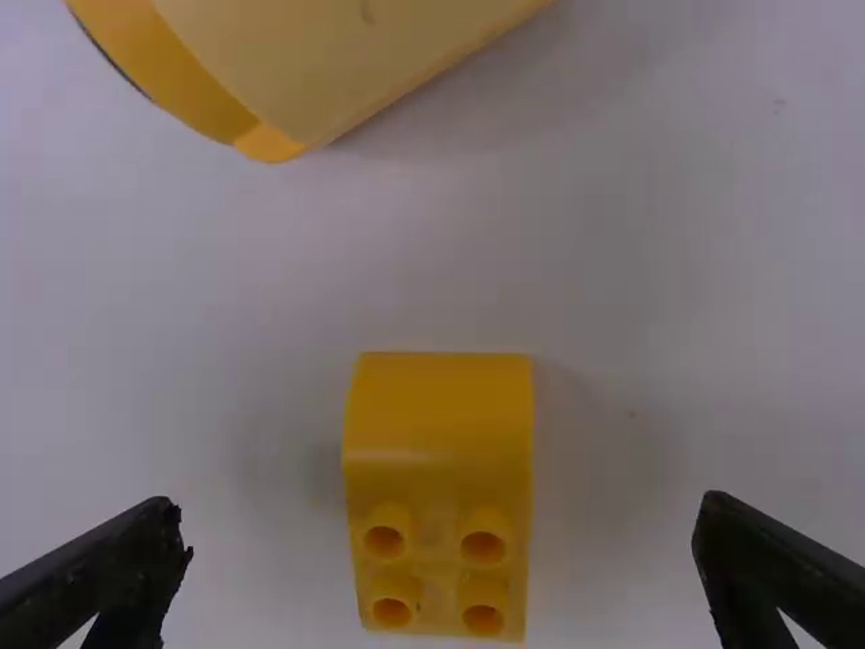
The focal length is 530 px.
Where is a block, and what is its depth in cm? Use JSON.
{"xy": [439, 433], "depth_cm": 8.4}
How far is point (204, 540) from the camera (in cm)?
12.6
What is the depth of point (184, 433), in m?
0.114
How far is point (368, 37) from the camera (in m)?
0.054
